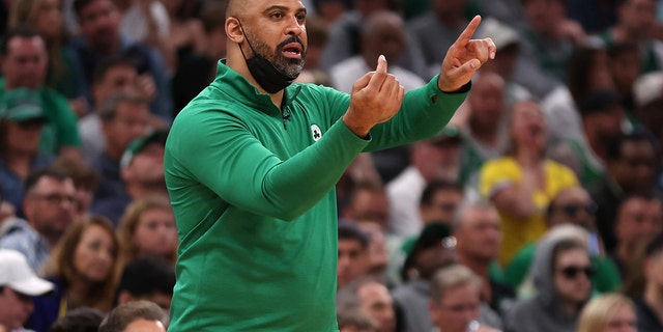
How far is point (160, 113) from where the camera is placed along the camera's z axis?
65.5 ft

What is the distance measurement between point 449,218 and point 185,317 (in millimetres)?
10372

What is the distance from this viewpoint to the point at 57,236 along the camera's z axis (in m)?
15.4

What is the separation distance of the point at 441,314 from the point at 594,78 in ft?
27.1

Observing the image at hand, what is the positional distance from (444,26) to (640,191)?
3.92 m

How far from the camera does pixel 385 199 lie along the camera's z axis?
58.9 ft

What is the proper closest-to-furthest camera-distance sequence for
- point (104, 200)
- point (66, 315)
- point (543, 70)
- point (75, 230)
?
1. point (66, 315)
2. point (75, 230)
3. point (104, 200)
4. point (543, 70)

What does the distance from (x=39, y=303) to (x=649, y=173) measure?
7.65 meters

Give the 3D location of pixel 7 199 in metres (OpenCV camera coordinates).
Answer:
(-2.02, 0.21, 16.37)

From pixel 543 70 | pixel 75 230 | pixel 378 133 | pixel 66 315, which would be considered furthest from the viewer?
pixel 543 70

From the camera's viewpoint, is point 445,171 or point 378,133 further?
point 445,171

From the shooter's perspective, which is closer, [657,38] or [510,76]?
[510,76]

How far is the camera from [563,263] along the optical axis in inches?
620

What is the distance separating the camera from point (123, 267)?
1393 centimetres

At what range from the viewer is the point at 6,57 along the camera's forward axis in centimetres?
1781

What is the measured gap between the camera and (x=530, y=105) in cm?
1948

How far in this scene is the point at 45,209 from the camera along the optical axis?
50.0 feet

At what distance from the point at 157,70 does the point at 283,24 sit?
12.4 metres

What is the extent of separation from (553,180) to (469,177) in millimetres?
720

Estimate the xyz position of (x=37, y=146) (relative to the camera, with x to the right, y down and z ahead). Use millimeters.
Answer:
(-1944, -127, 17359)

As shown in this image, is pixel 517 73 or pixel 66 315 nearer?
pixel 66 315

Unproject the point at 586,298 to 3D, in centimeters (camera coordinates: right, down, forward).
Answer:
(154, 80, 1585)

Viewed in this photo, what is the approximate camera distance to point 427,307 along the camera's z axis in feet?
49.3
